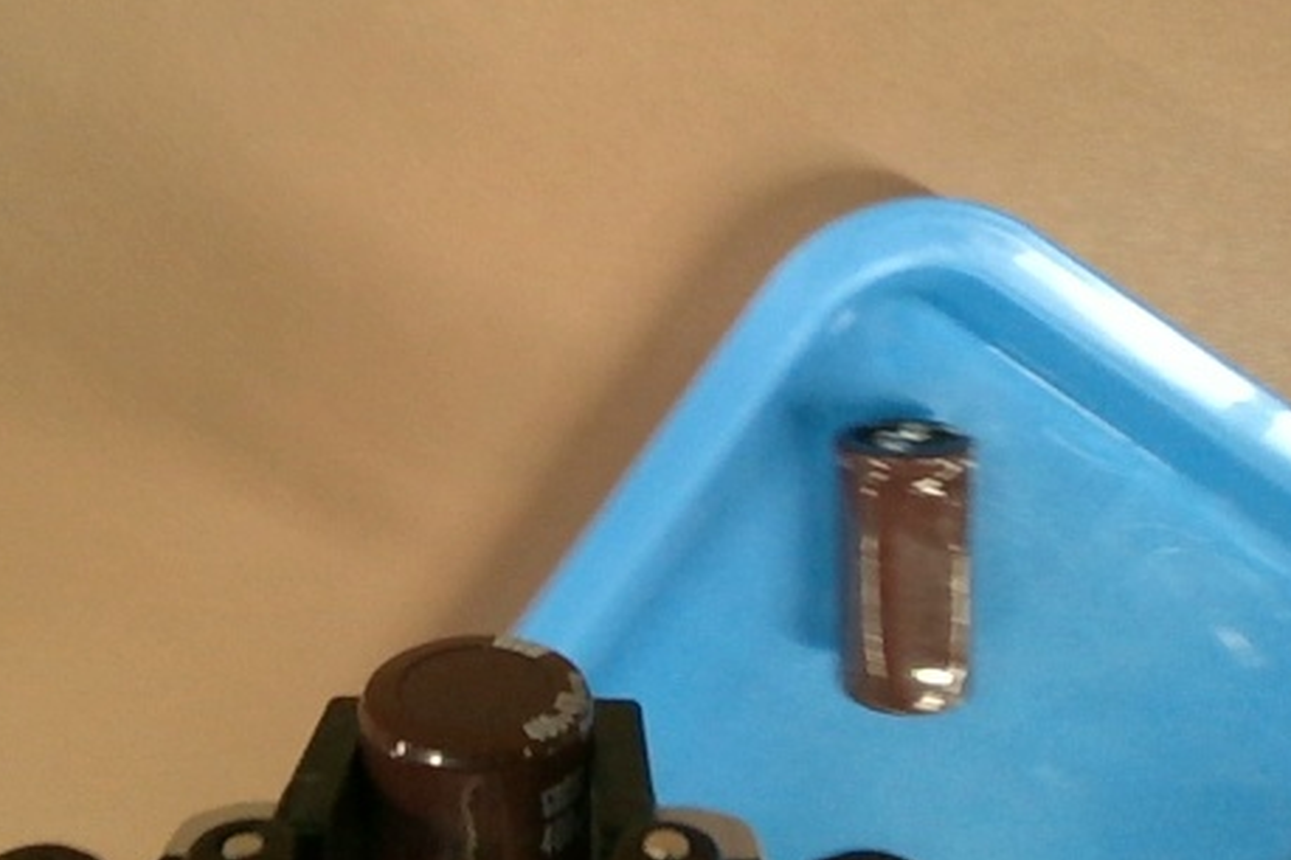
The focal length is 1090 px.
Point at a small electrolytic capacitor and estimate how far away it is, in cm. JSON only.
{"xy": [907, 467], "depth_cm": 22.9}
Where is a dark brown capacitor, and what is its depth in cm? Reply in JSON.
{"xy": [473, 726], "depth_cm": 13.3}
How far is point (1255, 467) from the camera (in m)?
0.221
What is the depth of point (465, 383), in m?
0.266
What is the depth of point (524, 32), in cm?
24.5
